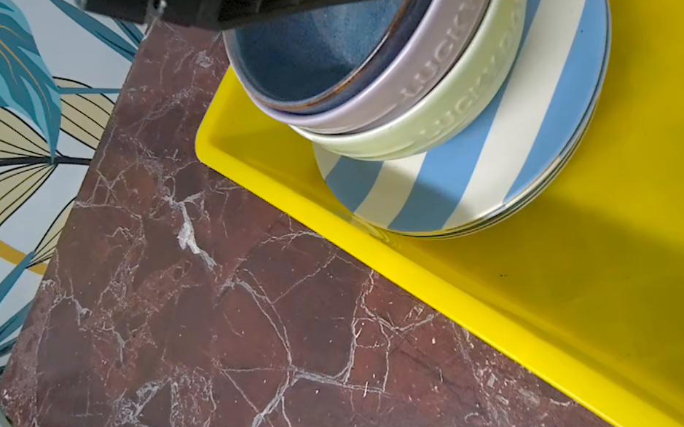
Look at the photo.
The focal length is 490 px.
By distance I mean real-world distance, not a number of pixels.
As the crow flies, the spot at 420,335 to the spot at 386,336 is 2.6 centimetres.
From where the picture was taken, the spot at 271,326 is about 40.1 centimetres away.
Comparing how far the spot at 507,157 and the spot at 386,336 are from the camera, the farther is the spot at 386,336.
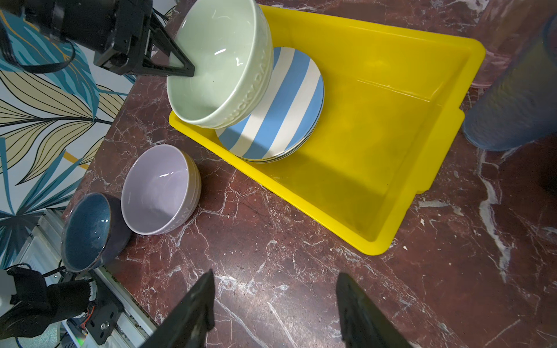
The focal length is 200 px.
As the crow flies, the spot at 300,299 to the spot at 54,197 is 73.2 centimetres.
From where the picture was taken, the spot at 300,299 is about 28.9 centimetres away.
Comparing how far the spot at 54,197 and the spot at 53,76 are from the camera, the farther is the spot at 54,197.
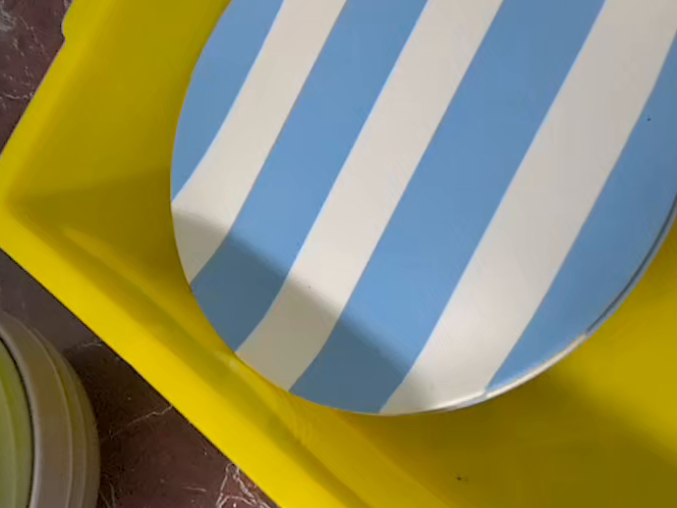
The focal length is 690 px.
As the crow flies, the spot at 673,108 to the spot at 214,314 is 17.7 centimetres.
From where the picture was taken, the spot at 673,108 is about 22.4 centimetres away.
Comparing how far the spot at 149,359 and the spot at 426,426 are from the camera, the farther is the spot at 426,426.
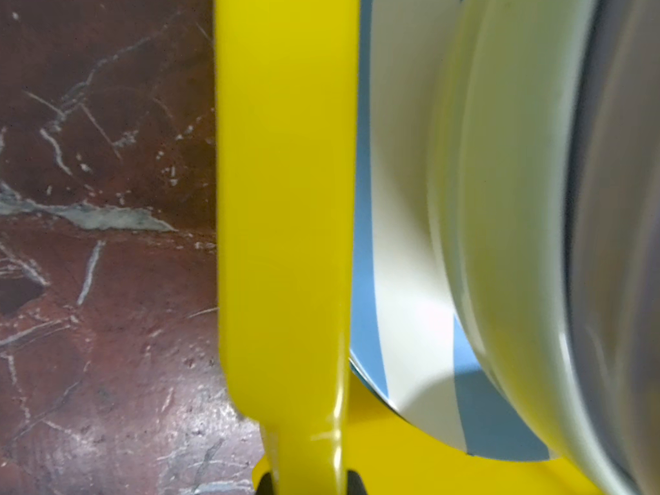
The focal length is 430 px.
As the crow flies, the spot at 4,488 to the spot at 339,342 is 15.3 centimetres.
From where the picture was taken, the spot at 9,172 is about 13.1 centimetres away.
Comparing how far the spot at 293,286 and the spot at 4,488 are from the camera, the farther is the spot at 4,488.
